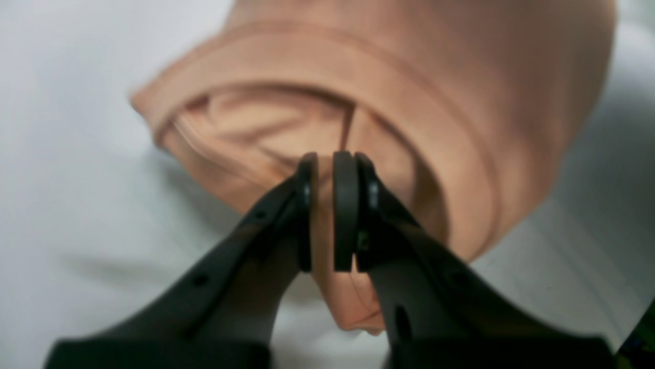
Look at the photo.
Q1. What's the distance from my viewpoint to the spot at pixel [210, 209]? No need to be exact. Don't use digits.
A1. nineteen centimetres

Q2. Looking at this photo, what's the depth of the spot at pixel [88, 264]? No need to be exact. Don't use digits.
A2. twenty-two centimetres

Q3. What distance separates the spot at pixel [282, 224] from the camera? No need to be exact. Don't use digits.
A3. eight centimetres

